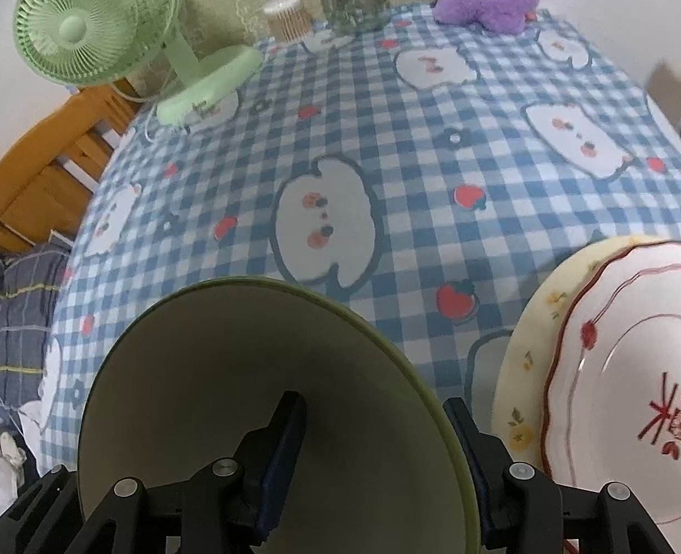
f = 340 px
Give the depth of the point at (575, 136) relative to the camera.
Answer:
22.2 cm
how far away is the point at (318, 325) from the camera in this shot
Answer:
9.0 cm
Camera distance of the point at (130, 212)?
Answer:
32.4 cm
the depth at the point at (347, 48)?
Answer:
36.0 cm
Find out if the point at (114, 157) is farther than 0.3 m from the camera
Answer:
yes
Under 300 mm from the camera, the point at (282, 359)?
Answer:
yes
